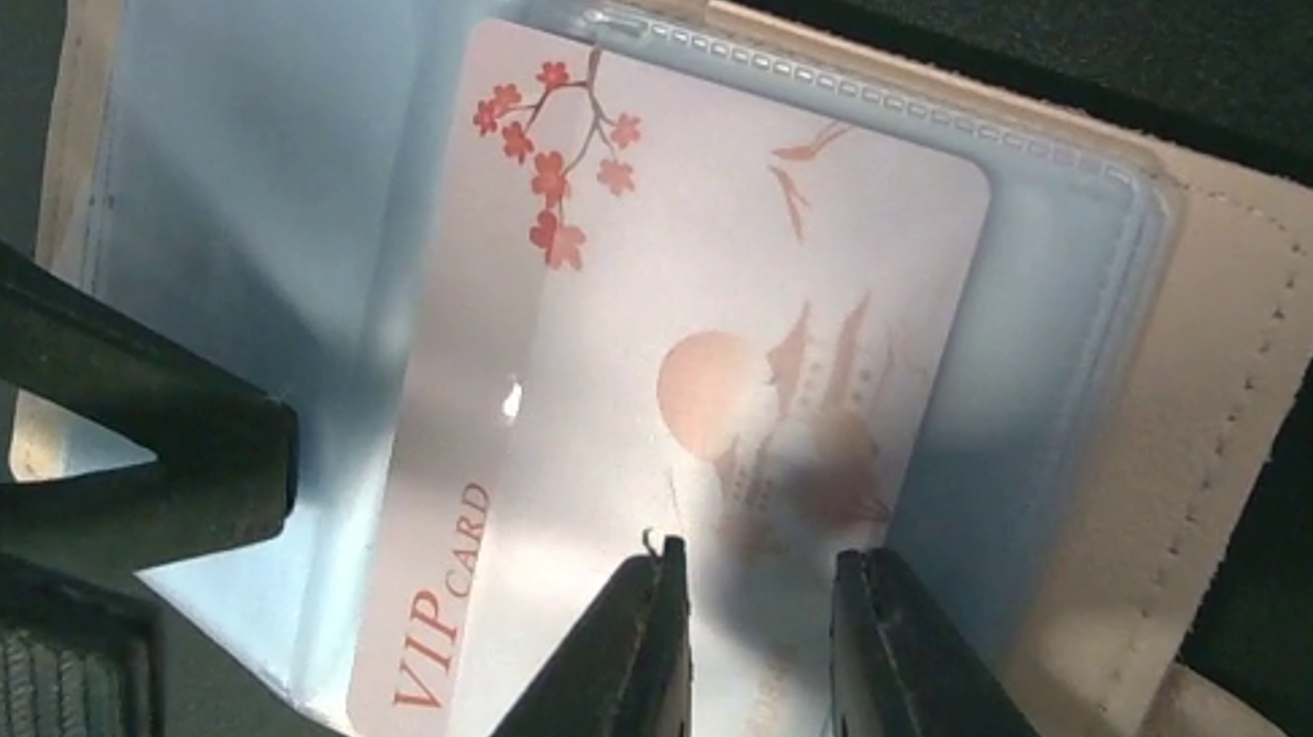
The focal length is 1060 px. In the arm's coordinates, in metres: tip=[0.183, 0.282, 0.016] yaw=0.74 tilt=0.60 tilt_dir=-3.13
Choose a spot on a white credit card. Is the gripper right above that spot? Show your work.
White credit card: pixel (690, 400)
Where the gripper would land: (786, 589)
Gap right in the picture ≈ -0.009 m
Gap up in the picture ≈ 0.018 m
Picture right, in the arm's axes = (cos(yaw), sin(yaw)) = (cos(0.74), sin(0.74)) = (0.738, 0.674)
Picture up, in the arm's axes = (-sin(yaw), cos(yaw)) = (-0.674, 0.738)
Move = gap right * picture right + gap up * picture up = -0.009 * (0.738, 0.674) + 0.018 * (-0.674, 0.738) = (-0.019, 0.007) m
Target = tip + move = (0.183, 0.282) + (-0.019, 0.007) = (0.164, 0.289) m
Distance to move = sqrt((-0.019)^2 + 0.007^2) = 0.02025 m
Lined up (within 0.02 m)? 0.02025 >= 0.02, so no
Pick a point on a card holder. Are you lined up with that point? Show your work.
Card holder: pixel (1230, 373)
Where the gripper would land: (786, 589)
Gap right in the picture ≈ 0.038 m
Gap up in the picture ≈ 0.024 m
Picture right, in the arm's axes = (cos(yaw), sin(yaw)) = (cos(0.74), sin(0.74)) = (0.738, 0.674)
Picture up, in the arm's axes = (-sin(yaw), cos(yaw)) = (-0.674, 0.738)
Move = gap right * picture right + gap up * picture up = 0.038 * (0.738, 0.674) + 0.024 * (-0.674, 0.738) = (0.012, 0.043) m
Target = tip + move = (0.183, 0.282) + (0.012, 0.043) = (0.195, 0.325) m
Distance to move = sqrt(0.012^2 + 0.043^2) = 0.045 m
Lined up (within 0.02 m)? 0.045 >= 0.02, so no
